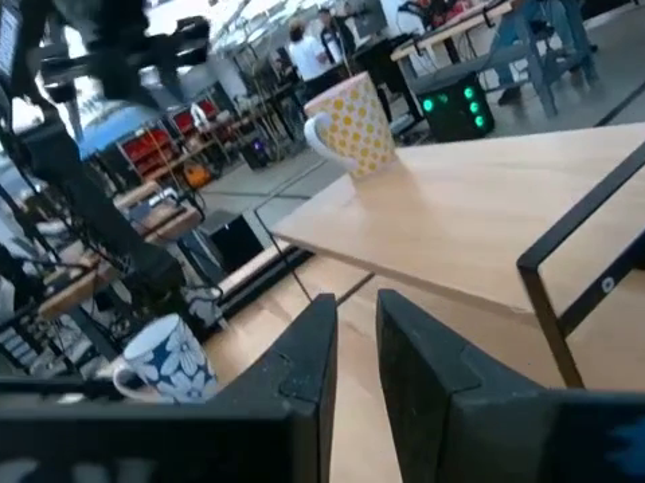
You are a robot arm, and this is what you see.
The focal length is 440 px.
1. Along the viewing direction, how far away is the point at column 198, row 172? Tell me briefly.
It's about 4.89 metres away.
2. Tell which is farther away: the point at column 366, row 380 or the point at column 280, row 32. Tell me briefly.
The point at column 280, row 32 is the more distant one.
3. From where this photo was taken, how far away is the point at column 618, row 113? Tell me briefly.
Maybe 2.52 metres.
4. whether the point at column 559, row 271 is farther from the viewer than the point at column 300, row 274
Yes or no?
No
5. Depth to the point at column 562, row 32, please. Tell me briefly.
3.14 metres.
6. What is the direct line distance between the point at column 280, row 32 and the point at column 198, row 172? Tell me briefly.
It comes to 1.78 metres.
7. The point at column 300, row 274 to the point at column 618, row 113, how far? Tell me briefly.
Estimated: 2.60 metres.
